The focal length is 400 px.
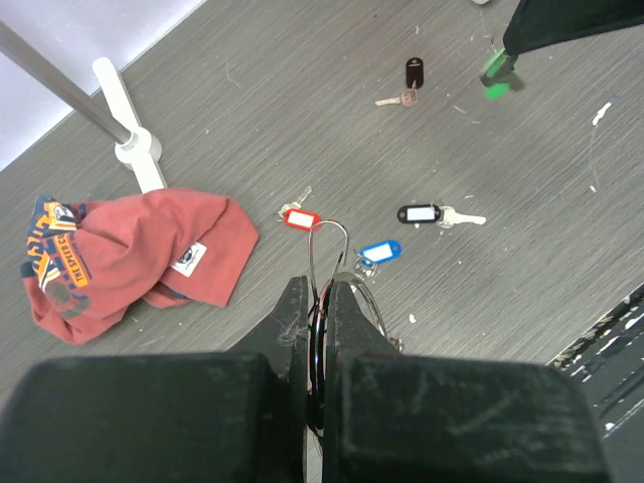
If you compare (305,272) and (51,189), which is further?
(51,189)

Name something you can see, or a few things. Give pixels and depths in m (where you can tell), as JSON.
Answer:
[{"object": "keyring", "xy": [330, 224]}, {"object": "table", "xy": [503, 302], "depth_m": 0.401}, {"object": "red-tag key", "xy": [300, 217], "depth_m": 0.478}]

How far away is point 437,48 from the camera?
0.505 m

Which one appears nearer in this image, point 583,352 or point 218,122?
point 583,352

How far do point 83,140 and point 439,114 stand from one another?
1.750 ft

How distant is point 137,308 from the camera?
1.644 ft

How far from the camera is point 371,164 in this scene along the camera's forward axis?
18.91 inches

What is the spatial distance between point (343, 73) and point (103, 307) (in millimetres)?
416

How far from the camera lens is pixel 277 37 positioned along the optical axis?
57.5 centimetres

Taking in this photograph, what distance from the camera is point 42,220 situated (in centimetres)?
45.0

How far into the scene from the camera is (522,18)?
0.201 m

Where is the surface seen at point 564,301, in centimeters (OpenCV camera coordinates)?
(24.0, 5.7, 38.8)

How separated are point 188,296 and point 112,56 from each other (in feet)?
1.450

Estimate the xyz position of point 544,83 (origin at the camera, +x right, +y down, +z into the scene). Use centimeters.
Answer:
(26.1, -18.8, 45.8)

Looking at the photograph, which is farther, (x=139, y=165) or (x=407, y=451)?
(x=139, y=165)

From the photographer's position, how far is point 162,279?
1.495 feet

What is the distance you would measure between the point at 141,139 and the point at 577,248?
1.799 ft

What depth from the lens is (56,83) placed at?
41.6cm
